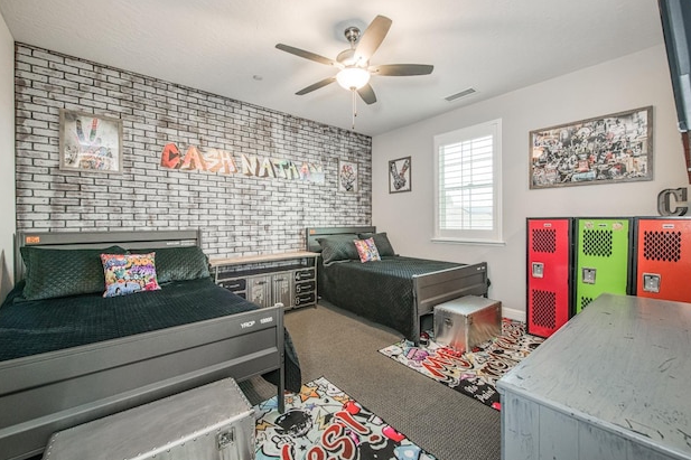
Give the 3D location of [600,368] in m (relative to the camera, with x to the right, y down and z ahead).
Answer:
(0.74, 0.40, 0.88)

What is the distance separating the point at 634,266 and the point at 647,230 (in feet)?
1.02

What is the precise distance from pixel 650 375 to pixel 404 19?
8.24 feet

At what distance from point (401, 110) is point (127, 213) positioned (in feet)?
11.4

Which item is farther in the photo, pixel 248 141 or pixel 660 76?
pixel 248 141

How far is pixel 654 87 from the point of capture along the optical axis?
2.70 m

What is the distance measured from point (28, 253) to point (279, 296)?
226 cm

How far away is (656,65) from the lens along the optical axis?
2.67 metres

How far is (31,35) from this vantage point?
2.51 metres

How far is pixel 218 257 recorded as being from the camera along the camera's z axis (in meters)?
3.72

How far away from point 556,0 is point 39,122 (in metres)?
4.26

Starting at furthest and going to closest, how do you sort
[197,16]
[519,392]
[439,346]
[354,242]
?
[354,242]
[439,346]
[197,16]
[519,392]

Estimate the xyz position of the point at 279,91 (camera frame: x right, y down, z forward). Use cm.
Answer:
(-77, -161, 357)

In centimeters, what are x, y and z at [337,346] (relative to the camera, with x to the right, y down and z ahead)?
(-7, 111, 291)

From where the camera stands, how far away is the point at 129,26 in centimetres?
240

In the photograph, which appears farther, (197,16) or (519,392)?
(197,16)

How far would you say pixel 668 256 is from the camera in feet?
7.61

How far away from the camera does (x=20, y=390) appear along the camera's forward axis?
4.00 feet

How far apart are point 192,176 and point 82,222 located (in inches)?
43.6

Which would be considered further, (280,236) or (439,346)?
(280,236)

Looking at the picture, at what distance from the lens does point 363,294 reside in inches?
138

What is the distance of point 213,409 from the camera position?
4.34 ft

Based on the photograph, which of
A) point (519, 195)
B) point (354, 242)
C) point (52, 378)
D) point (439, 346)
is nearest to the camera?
point (52, 378)
